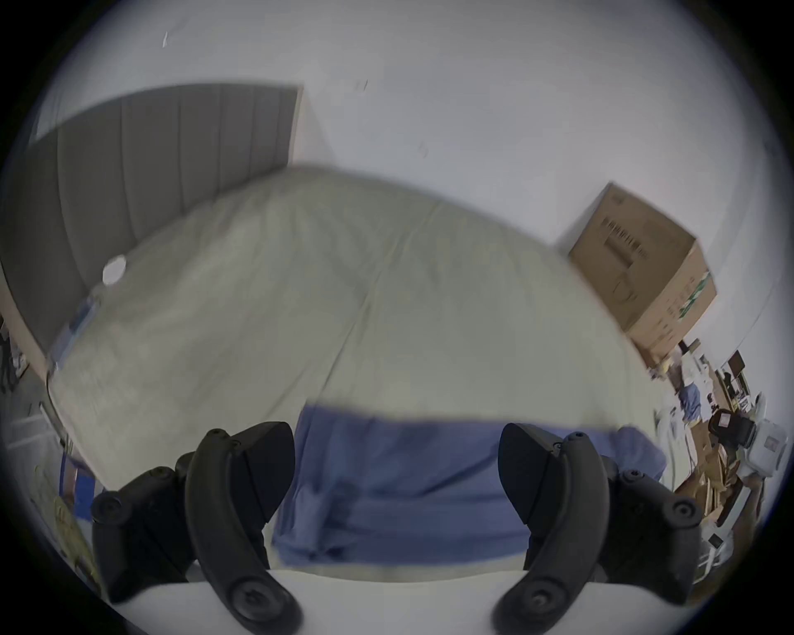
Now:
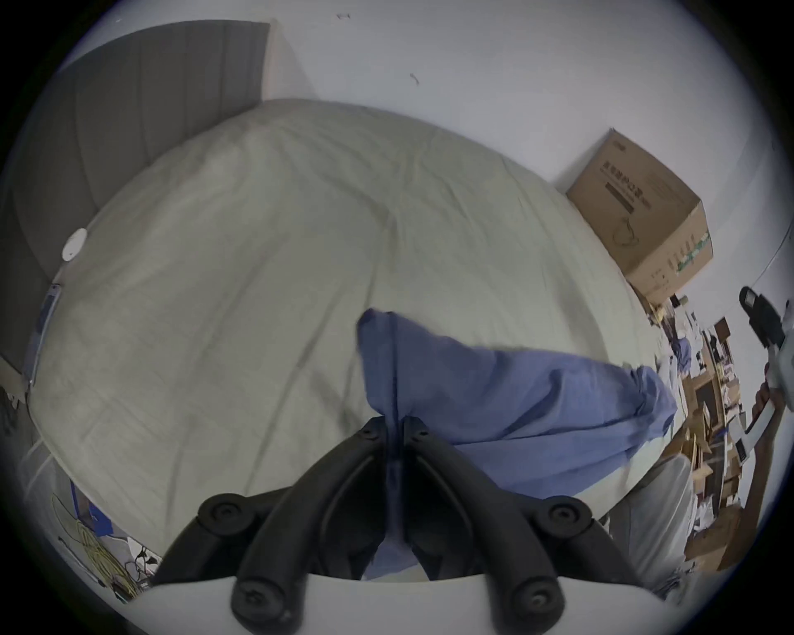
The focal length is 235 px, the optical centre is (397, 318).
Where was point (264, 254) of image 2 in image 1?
[263, 321]
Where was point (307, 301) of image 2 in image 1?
[289, 362]
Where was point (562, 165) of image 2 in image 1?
[563, 227]
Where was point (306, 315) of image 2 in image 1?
[286, 373]
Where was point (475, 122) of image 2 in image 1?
[477, 192]
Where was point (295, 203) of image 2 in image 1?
[294, 279]
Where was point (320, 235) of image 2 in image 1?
[309, 310]
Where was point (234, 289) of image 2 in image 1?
[237, 345]
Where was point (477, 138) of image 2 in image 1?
[480, 207]
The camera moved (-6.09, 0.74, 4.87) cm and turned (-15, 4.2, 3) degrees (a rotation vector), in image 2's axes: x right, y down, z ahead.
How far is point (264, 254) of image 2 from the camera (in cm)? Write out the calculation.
Match in image 1: (263, 321)
Lens distortion: too large to triangulate
Estimated depth ≈ 20.2 cm
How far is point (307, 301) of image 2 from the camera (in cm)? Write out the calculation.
Match in image 1: (289, 362)
Lens distortion: too large to triangulate
Estimated depth ≈ 19.1 cm
